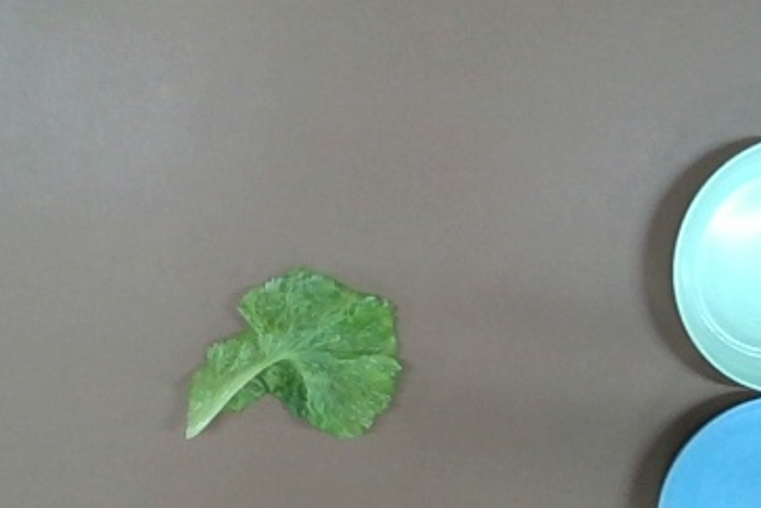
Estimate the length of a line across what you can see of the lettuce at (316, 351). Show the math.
True size: about 14.1 cm
Opposite edges: (207, 353), (395, 351)
Size in the image = sqrt((395 - 207)^2 + (353 - 351)^2) = 188 px
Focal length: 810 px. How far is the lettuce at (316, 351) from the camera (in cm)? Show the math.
Depth = focal length * true size / size in the image = 810 * 14.1 / 188 = 60.8 cm
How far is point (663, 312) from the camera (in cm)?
63.5
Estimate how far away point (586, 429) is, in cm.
64.0
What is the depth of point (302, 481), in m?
0.627
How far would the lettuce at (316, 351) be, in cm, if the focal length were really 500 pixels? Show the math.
Depth = focal length * true size / size in the image = 500 * 14.1 / 188 = 37.5 cm
